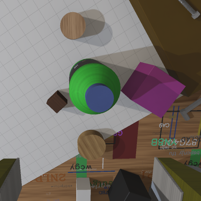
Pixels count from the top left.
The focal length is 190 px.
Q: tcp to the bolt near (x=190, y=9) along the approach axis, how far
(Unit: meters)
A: about 0.217 m
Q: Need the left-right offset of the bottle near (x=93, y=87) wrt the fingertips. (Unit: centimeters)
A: 1.3 cm to the right
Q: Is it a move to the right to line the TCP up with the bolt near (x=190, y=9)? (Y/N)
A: Y
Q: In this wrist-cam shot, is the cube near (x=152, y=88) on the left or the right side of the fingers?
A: right
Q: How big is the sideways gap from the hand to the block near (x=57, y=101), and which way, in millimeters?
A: 37 mm to the left
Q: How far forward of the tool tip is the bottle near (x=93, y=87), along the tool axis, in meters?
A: about 0.116 m
